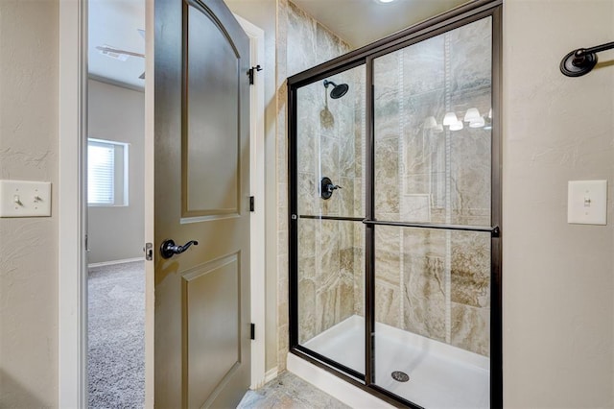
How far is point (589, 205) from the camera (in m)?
0.848
